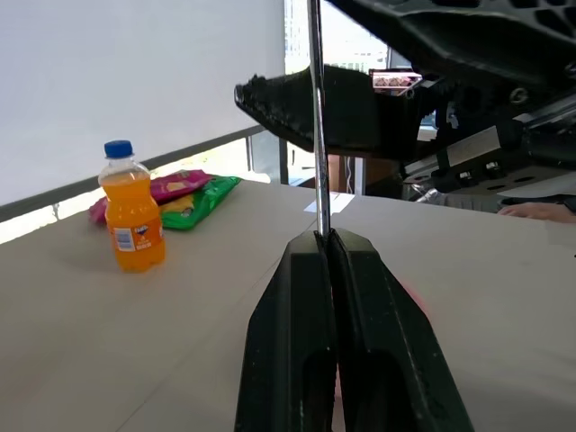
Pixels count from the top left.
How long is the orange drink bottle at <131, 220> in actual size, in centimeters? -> 16.4 centimeters or so.
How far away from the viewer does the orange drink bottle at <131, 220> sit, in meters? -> 0.420 meters.
